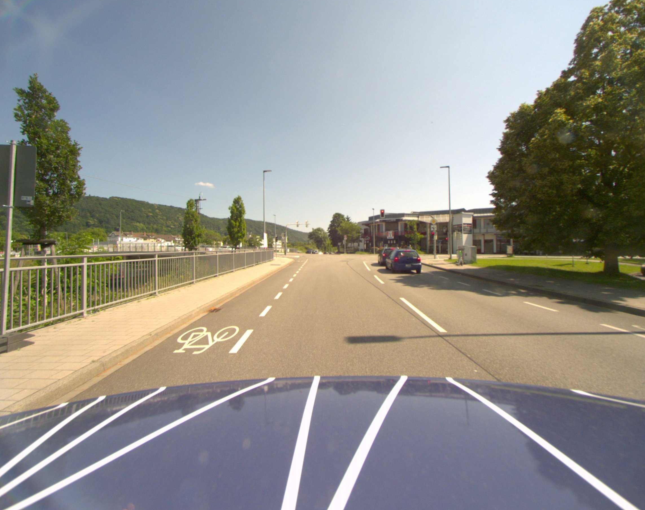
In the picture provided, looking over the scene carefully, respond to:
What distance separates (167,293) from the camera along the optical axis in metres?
9.39

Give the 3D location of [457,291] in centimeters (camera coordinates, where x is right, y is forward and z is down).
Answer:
(481, 933, 129)

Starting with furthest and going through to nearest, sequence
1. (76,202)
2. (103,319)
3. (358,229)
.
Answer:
1. (358,229)
2. (76,202)
3. (103,319)

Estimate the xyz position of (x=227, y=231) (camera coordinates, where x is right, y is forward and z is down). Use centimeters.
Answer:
(-755, 2012, -187)

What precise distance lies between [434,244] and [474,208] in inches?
398

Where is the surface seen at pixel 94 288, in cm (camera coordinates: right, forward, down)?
(-626, 695, 92)

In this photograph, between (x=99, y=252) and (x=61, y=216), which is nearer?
(x=61, y=216)

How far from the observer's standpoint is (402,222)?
58892 mm

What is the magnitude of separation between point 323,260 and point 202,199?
17.2m

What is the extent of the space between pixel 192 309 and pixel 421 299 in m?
6.53

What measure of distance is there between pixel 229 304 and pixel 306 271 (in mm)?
9706

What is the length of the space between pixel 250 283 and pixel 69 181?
21.9 feet

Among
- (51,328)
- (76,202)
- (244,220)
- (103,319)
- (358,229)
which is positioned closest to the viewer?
(51,328)

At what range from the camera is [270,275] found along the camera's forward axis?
15054 millimetres

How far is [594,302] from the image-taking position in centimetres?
711

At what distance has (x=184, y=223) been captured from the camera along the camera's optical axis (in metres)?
12.8

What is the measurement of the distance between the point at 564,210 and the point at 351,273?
10.0 m

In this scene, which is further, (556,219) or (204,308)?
(556,219)

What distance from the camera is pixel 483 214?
49413 mm

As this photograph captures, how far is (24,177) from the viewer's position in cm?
355

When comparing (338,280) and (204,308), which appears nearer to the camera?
(204,308)

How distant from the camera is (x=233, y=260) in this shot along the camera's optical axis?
15.0 m

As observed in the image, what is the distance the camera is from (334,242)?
77.8 m
